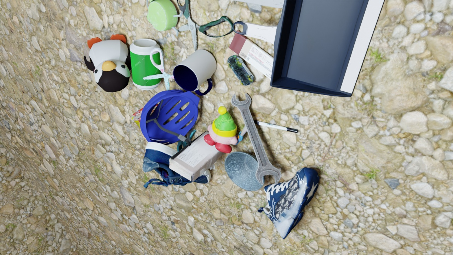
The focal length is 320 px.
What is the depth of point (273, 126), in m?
0.879
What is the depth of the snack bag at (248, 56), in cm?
80.8
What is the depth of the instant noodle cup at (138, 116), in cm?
112.1
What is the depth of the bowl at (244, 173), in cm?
97.2
